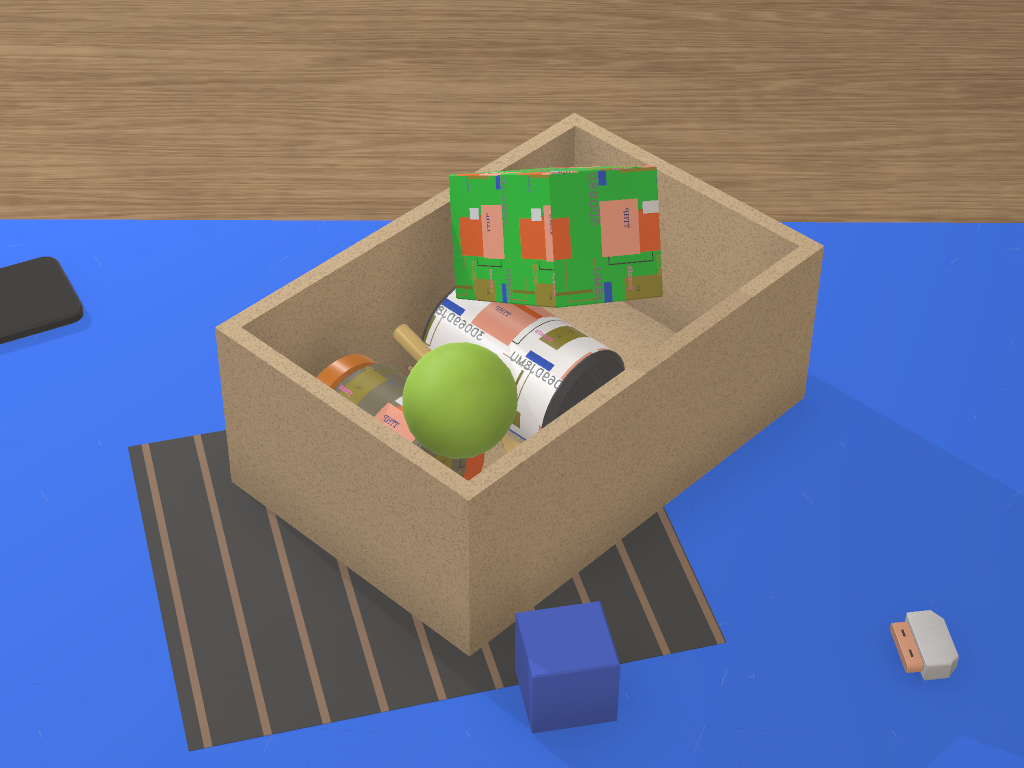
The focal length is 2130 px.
| farther from camera (pixel (535, 1) vs the block at (566, 667)) | pixel (535, 1) |
| sensor-to-box at (557, 235) distance | 1.18 metres |
| closer one (the plug at (925, 645), pixel (917, 31)) | the plug at (925, 645) |
| measured distance pixel (535, 1) to the plug at (925, 645) | 1.82 metres |
